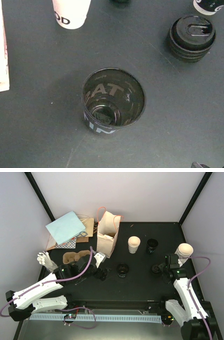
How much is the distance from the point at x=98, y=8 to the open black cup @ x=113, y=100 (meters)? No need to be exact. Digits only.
0.23
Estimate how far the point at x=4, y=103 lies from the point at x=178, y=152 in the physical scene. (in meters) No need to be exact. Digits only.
0.30
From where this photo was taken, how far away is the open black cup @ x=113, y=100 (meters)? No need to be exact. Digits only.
0.36
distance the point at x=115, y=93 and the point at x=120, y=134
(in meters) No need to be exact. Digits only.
0.07
